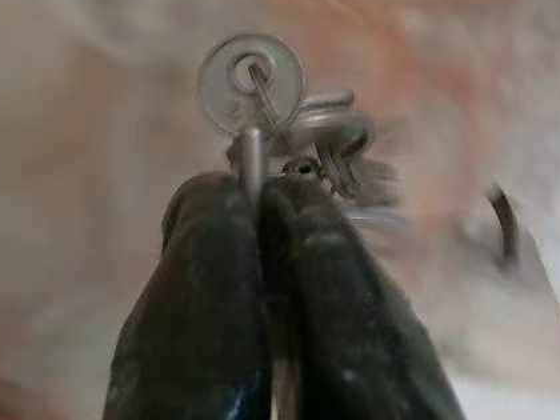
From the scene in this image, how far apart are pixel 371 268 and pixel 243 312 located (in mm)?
18

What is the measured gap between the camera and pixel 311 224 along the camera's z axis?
0.242 feet

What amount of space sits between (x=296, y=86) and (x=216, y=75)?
17mm

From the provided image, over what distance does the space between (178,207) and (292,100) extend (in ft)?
0.130

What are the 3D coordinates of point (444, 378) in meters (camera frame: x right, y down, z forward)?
(0.018, 0.018, 0.062)

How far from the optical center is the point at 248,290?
63mm

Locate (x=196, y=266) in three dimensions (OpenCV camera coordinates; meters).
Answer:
(-0.010, 0.007, 0.064)

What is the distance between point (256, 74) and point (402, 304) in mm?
59

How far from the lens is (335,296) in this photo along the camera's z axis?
64 millimetres

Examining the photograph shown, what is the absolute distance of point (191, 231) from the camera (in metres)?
0.070

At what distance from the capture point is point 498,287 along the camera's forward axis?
2.882ft

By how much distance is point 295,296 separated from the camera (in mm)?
67

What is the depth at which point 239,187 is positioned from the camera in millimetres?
85

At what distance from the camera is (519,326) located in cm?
88.9

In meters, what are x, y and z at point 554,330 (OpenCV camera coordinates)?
(0.433, 0.189, 0.908)

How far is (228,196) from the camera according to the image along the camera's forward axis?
0.078m
